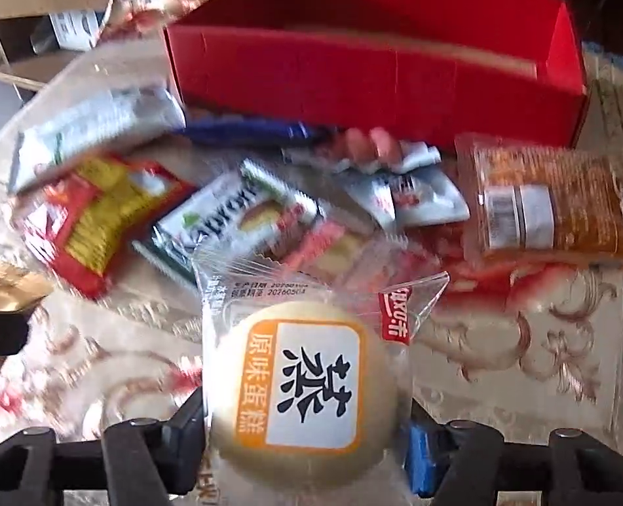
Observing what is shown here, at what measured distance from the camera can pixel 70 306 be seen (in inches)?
9.64

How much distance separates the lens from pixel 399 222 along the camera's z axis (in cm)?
25.6

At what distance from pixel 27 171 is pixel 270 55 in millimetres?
191

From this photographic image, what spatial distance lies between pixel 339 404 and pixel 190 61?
0.292 m

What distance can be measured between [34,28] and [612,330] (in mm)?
1033

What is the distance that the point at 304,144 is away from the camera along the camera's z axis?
28.2 centimetres

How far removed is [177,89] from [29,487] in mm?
366

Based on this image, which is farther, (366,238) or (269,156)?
(269,156)

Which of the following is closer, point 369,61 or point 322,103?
point 369,61

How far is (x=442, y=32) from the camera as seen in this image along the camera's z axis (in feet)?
1.342

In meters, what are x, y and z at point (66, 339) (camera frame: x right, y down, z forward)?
(-0.130, 0.044, 0.232)

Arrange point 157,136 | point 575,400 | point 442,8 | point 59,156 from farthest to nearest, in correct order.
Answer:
1. point 442,8
2. point 157,136
3. point 59,156
4. point 575,400

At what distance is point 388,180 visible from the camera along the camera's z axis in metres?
0.269

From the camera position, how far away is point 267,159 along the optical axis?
0.309 metres

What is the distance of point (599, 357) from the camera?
0.213m

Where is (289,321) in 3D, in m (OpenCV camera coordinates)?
(-0.005, 0.017, 0.119)

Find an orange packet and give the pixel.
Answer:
[557, 205]

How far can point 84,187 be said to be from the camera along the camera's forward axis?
26.6 centimetres
